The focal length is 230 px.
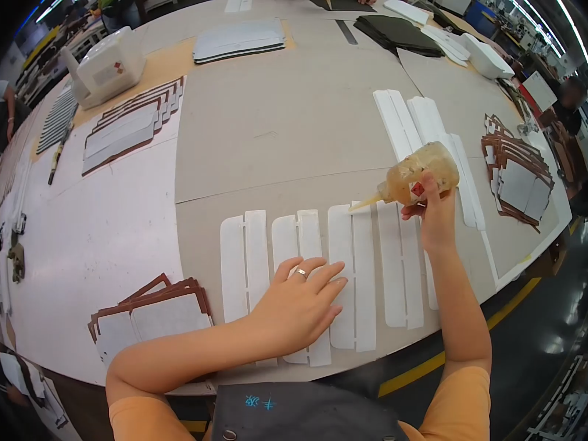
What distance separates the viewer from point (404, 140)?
15.00 inches

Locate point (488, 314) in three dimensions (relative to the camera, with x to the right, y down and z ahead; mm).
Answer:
(1374, 658, 1052)

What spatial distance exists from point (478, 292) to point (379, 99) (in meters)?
0.443

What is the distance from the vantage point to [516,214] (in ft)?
1.149

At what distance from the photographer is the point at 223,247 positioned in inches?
12.52

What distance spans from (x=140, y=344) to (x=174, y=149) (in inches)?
12.91

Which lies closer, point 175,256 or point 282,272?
point 282,272

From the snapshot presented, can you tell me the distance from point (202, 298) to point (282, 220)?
0.537 feet

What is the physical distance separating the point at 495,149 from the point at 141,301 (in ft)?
2.632

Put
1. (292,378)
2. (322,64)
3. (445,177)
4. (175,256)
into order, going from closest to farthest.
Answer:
(445,177), (292,378), (175,256), (322,64)

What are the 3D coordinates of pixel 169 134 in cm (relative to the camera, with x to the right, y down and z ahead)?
(-24.5, -16.8, 37.2)

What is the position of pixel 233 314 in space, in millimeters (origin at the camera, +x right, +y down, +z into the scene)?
(-86, 131, 291)

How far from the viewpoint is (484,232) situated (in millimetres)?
347

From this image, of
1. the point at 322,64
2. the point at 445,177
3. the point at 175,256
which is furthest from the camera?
the point at 322,64

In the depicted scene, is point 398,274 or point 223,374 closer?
point 223,374

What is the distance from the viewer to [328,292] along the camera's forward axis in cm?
23.3

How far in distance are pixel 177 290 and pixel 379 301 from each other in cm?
29.9

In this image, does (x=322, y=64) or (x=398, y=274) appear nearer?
(x=398, y=274)

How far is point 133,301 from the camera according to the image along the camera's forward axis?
0.894 feet

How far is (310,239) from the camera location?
0.325m

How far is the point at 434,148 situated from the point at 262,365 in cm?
37.1

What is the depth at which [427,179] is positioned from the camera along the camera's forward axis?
232 millimetres

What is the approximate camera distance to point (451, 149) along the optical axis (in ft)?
1.249
